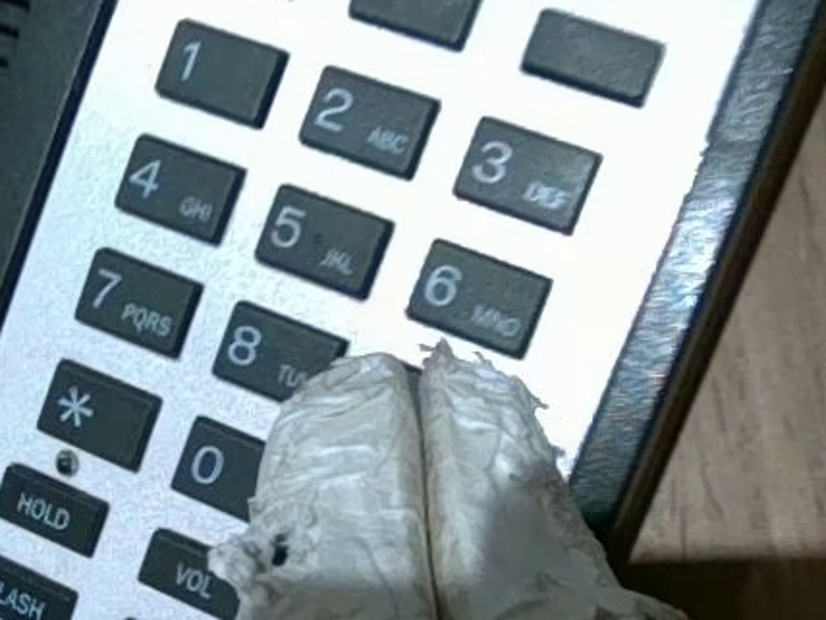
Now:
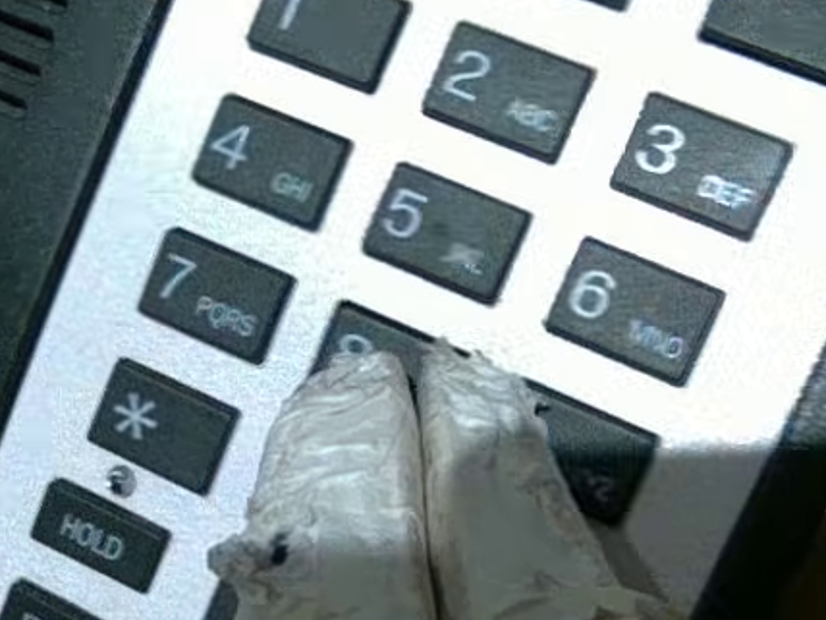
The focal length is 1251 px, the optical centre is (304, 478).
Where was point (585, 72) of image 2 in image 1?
[431, 103]
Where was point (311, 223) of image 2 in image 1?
[214, 238]
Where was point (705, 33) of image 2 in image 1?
[526, 66]
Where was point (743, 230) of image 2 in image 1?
[564, 227]
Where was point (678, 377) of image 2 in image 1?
[516, 351]
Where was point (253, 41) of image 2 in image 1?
[161, 90]
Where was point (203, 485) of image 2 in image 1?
[134, 463]
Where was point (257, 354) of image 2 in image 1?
[174, 350]
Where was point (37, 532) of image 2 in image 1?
out of view
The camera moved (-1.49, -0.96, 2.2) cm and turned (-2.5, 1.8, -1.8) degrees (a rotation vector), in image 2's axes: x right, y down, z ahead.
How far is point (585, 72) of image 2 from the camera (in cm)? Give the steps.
In image 1: (431, 103)
Lens distortion: small
With the camera's turn undone = (431, 103) rotated by (2.5, -1.8, 1.8) degrees = (406, 47)
Disparity in x = 406 − 585 = -179 px
Pixels from centre = 406 − 304 = 102 px
Depth = (focal length × move right − pixels from centre × move ahead) ÷ disparity = (1251 × (-1.49) − 102 × 2.2) ÷ (-179) = (-1863.99 − 224.4) ÷ (-179) = -2088.39 ÷ (-179) = 11.7 cm
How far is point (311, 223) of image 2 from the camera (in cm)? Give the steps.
In image 1: (214, 238)
Lens distortion: small
With the camera's turn undone = (214, 238) rotated by (2.5, -1.8, 1.8) degrees = (182, 177)
Disparity in x = 182 − 311 = -129 px
Pixels from centre = 182 − 304 = -122 px
Depth = (focal length × move right − pixels from centre × move ahead) ÷ disparity = (1251 × (-1.49) − (-122) × 2.2) ÷ (-129) = (-1863.99 − (-268.4)) ÷ (-129) = -1595.59 ÷ (-129) = 12.4 cm
